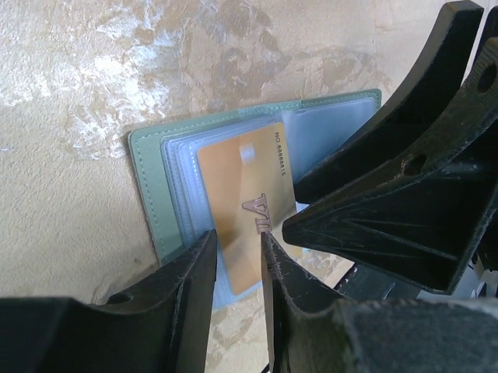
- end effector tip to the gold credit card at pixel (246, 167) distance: 3.7 cm
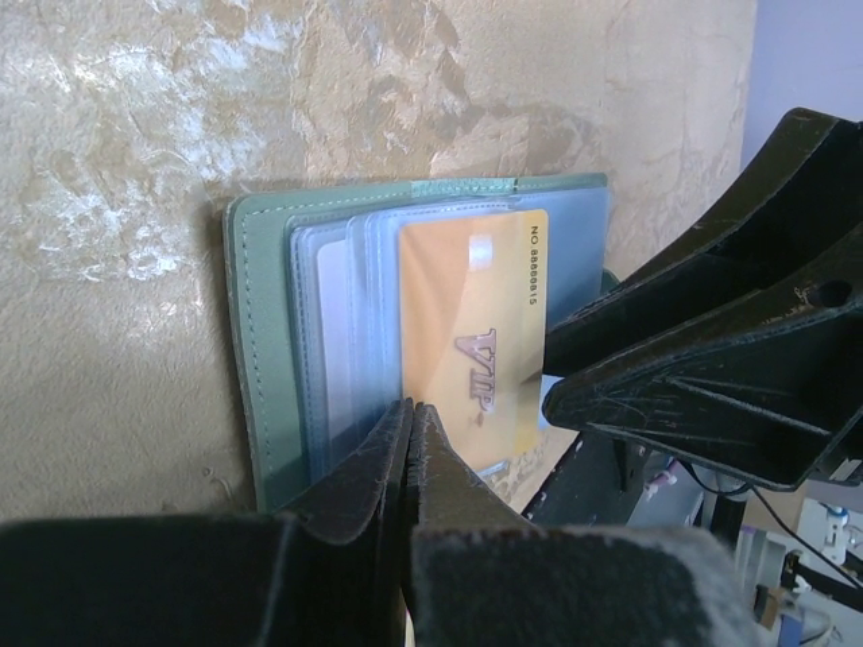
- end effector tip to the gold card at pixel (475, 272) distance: 4.4 cm
